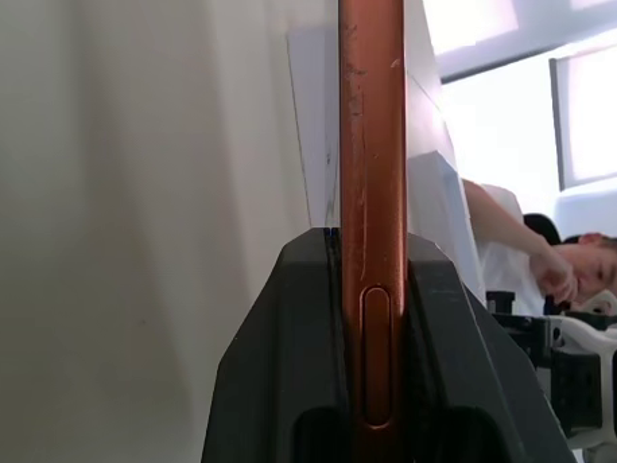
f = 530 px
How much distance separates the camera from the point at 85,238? 121 mm
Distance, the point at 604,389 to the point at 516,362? 226 mm
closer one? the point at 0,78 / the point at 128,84 the point at 0,78
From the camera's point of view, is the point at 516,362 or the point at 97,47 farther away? the point at 97,47
